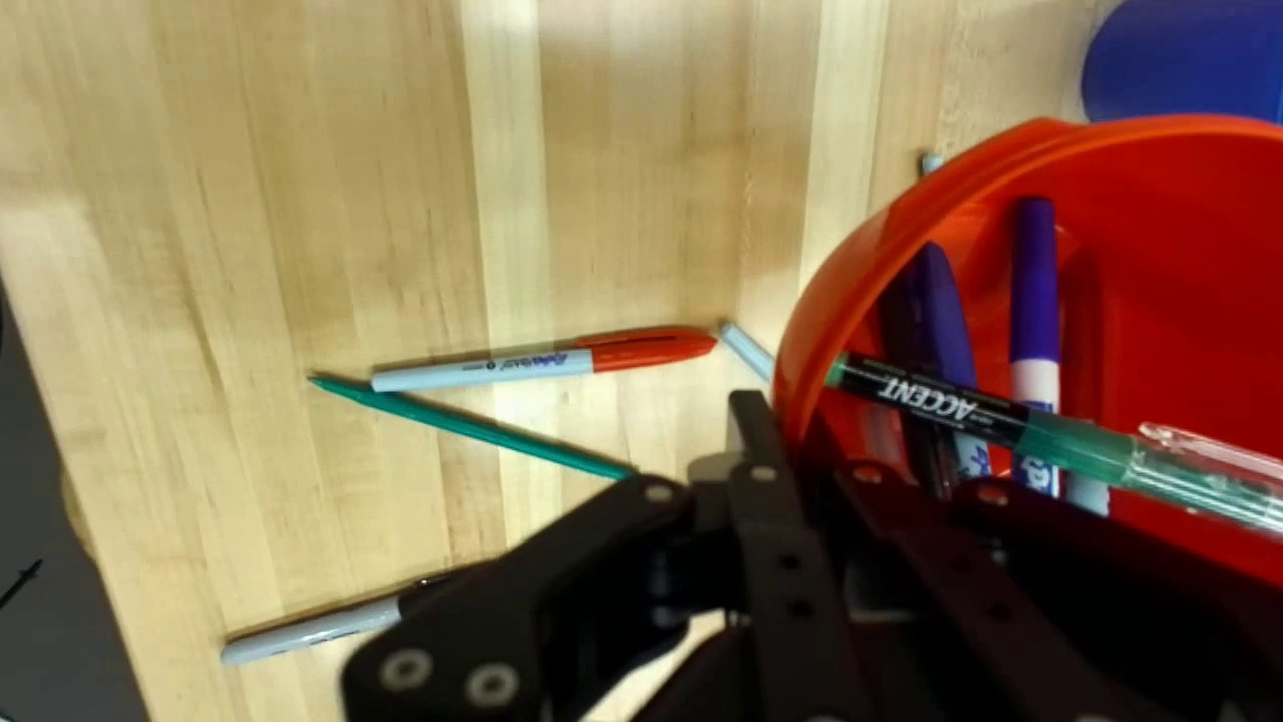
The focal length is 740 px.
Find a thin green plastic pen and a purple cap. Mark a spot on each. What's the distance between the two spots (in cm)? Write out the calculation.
Thin green plastic pen: pixel (394, 404), depth: about 30.7 cm
Purple cap: pixel (1035, 294), depth: about 18.5 cm
Offset in the image plane: about 20.5 cm
Depth offset = 30.7 - 18.5 = 12.2 cm
Distance = sqrt(offset in the image plane^2 + depth offset^2) = sqrt(20.5^2 + 12.2^2) = 23.9 cm
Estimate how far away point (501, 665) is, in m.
0.085
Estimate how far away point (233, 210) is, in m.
0.276
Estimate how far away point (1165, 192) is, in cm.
17.1
